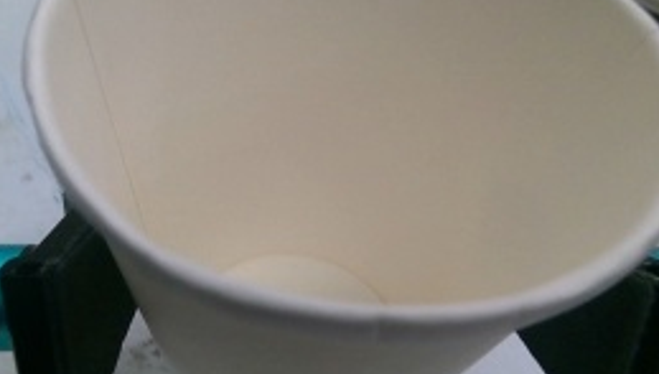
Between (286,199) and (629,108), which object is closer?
(629,108)

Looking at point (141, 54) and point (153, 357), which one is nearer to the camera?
point (141, 54)

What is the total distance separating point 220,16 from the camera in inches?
3.32

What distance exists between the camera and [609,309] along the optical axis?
78mm

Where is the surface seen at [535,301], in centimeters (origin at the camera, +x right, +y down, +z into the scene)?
(1.6, 0.9, 4.6)

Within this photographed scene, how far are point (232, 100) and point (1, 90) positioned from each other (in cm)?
13.6

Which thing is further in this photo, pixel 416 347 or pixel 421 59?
pixel 421 59

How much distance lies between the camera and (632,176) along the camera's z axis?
0.065m

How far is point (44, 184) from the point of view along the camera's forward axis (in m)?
0.159

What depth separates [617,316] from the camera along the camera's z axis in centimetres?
7.7

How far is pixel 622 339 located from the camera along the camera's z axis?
0.249 feet

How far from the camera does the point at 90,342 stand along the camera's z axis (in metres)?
0.075

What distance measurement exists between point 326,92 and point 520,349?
94 millimetres

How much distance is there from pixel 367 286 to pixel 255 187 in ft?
0.127

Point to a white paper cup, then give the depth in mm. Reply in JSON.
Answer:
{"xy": [339, 153], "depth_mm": 109}

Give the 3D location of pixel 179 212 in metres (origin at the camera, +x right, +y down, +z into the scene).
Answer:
(-0.028, 0.005, 0.101)

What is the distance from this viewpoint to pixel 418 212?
4.18 inches

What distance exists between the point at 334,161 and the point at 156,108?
1.57 inches
